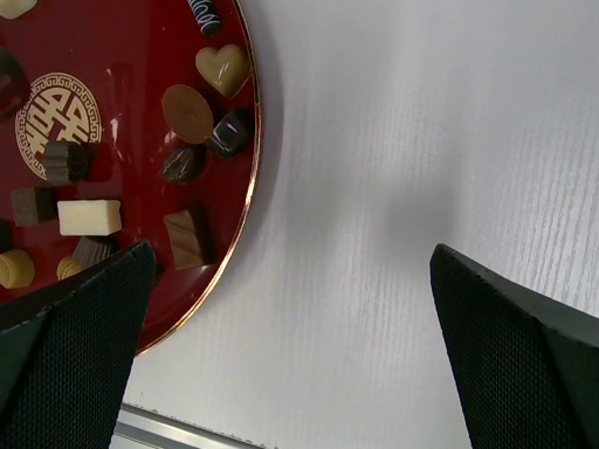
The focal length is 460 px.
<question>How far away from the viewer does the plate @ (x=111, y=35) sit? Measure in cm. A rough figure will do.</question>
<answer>27 cm</answer>
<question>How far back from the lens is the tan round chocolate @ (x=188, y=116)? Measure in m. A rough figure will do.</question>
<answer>0.25 m</answer>
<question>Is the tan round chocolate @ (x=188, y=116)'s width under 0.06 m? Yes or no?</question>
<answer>Yes</answer>
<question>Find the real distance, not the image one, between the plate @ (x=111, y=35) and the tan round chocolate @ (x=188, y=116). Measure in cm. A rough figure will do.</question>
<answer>8 cm</answer>
